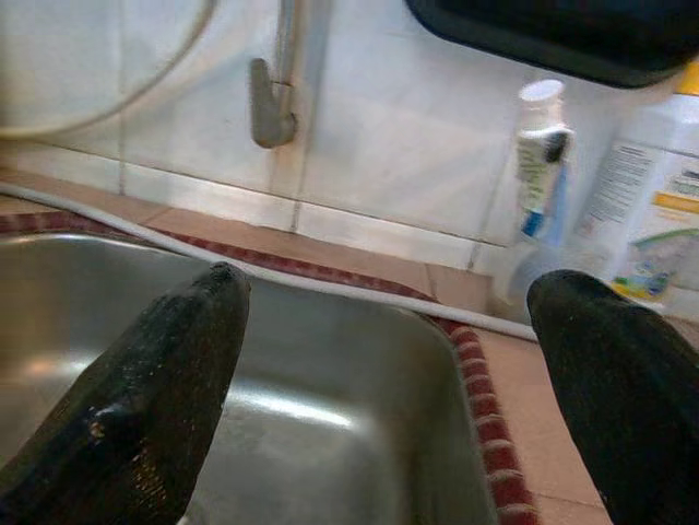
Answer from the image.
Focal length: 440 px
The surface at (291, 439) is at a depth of 41 centimeters.
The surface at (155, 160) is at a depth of 45 centimeters.
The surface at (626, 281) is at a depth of 37 centimeters.
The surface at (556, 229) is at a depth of 34 centimeters.
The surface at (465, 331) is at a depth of 35 centimeters.
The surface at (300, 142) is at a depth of 44 centimeters.
